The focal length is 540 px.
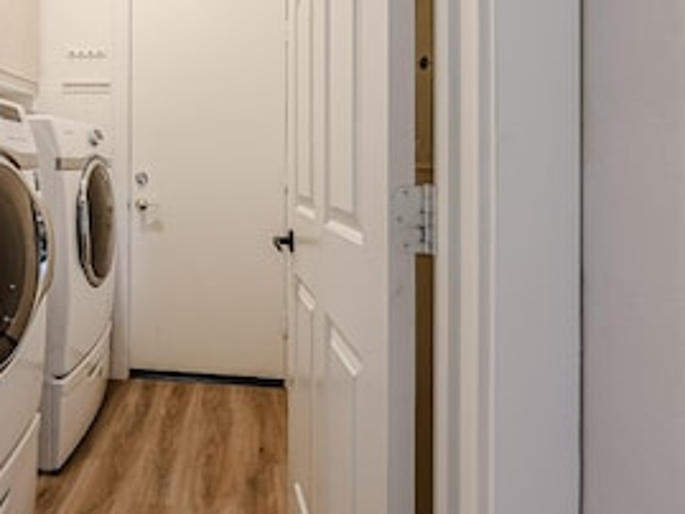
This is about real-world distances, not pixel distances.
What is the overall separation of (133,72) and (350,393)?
1954mm

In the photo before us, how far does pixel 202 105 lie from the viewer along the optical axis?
93.6 inches

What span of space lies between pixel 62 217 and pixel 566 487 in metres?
1.49

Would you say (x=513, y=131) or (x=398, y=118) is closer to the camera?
(x=513, y=131)

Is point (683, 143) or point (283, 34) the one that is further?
point (283, 34)

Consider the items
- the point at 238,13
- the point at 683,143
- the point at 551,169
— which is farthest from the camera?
the point at 238,13

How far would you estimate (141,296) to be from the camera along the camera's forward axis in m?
2.45

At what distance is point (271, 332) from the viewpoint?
8.46 ft

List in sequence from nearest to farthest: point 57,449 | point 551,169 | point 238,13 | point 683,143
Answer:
1. point 683,143
2. point 551,169
3. point 57,449
4. point 238,13

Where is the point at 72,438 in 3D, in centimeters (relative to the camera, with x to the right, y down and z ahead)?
(-96, 64, 179)

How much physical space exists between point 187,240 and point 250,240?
30 centimetres

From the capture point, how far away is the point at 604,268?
0.63 metres

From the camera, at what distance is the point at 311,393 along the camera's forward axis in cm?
125

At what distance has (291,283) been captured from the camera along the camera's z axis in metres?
1.51

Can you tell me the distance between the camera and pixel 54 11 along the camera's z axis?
2156 millimetres

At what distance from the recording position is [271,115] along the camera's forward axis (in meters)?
2.45

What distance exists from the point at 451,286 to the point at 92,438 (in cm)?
179

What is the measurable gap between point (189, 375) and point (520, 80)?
2280mm

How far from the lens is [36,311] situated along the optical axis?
48.4 inches

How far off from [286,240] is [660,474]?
1.04 meters

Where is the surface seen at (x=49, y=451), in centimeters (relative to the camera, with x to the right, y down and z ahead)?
(-99, 65, 169)

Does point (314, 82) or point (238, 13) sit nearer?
point (314, 82)

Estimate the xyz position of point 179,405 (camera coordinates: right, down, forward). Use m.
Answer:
(-0.73, 0.63, 2.31)
